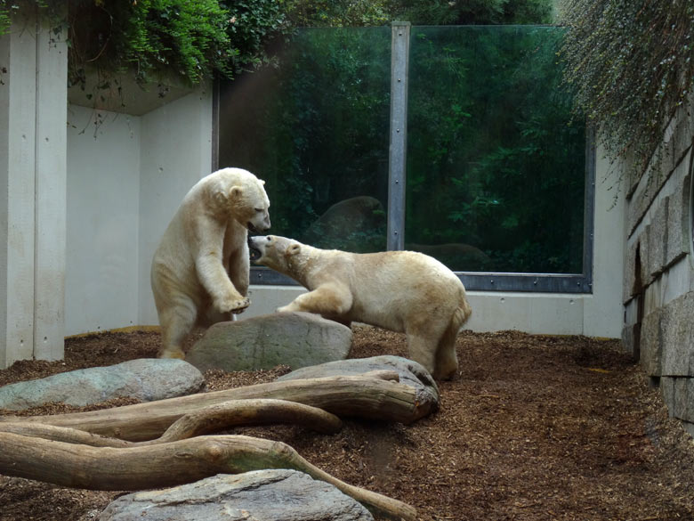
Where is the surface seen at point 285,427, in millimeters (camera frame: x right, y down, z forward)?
(-301, 814, 3615)

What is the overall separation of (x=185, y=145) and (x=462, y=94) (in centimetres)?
320

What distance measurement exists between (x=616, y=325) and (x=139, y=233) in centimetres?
549

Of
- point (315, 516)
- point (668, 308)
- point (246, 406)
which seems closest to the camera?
point (315, 516)

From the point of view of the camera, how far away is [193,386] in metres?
4.29

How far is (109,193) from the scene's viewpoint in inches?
328

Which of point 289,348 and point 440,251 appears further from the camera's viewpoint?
point 440,251

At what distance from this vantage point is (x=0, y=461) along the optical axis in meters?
2.77

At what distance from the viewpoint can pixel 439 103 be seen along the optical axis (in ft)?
27.3

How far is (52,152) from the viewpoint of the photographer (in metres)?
5.95

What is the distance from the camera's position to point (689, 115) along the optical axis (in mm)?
3439

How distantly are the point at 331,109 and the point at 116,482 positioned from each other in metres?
6.42

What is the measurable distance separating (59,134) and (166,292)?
160 centimetres

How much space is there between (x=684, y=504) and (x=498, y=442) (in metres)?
1.08

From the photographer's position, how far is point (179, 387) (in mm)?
4227

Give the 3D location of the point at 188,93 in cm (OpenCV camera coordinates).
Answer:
(-183, -192, 854)

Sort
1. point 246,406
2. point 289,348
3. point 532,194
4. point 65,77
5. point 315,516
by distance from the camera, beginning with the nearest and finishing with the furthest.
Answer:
point 315,516 → point 246,406 → point 289,348 → point 65,77 → point 532,194

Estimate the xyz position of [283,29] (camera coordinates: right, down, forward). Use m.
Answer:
(-0.73, -2.64, 8.49)

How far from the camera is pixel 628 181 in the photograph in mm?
7566

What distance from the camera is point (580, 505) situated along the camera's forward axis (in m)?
3.06

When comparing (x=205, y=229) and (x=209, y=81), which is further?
(x=209, y=81)

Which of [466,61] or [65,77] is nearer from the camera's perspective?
[65,77]

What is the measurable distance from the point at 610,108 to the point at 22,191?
431cm
